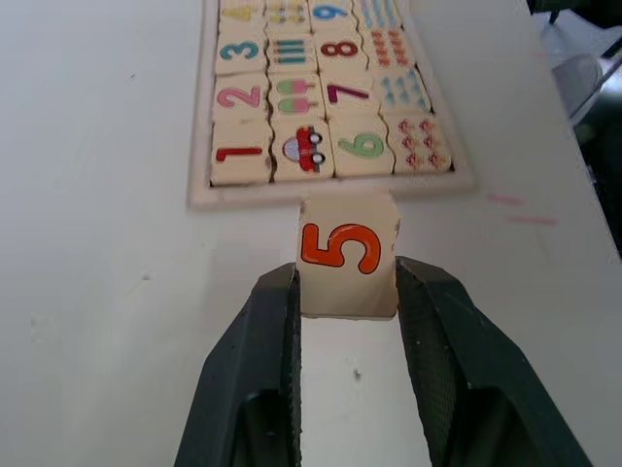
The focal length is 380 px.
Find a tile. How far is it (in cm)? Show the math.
Pixel: (240, 145)
Edge pixels: (212, 153), (268, 153)
Size in the image = 268 - 212 = 56 px
Real size ~ 2.6 cm
Distance from the camera = focal length * real size / size in the image = 380 * 2.6 / 56 = 17.6 cm
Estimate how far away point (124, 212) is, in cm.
16.3
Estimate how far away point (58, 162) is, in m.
0.174
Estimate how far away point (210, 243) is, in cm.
15.7
